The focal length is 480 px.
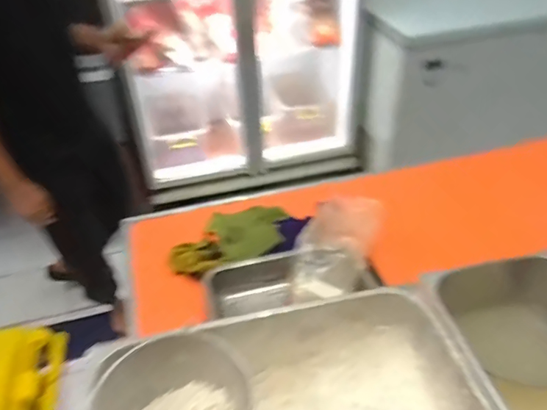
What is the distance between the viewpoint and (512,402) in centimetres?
79.0

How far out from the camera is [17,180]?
1.371m

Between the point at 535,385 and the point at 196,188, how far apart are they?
2076mm

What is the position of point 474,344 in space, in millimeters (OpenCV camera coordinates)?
(349, 243, 838)

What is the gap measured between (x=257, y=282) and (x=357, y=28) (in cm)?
177.3

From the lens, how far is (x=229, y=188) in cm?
264.6

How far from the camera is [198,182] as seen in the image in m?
2.619

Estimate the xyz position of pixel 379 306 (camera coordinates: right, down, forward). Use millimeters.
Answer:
(173, 166, 792)

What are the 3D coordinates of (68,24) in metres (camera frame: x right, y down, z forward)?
(-0.599, -0.526, 1.409)

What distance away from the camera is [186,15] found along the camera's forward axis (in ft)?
7.240

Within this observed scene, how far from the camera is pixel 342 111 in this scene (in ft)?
8.827

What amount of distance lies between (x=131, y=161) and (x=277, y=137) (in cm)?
75.9

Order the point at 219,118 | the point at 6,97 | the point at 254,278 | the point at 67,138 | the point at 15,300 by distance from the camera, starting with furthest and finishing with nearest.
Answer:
the point at 219,118, the point at 15,300, the point at 67,138, the point at 6,97, the point at 254,278

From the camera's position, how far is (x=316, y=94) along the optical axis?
268.0 cm

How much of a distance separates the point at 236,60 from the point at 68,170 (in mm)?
1046

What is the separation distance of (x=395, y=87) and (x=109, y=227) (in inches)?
55.81

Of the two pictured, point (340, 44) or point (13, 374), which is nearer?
point (13, 374)

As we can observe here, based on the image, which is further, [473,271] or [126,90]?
[126,90]

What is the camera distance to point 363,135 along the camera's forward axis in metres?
2.628

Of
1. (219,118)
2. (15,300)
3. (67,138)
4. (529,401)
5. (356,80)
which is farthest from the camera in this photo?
(219,118)

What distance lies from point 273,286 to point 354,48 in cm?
179.9

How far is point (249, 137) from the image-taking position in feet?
8.326

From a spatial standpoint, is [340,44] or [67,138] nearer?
[67,138]
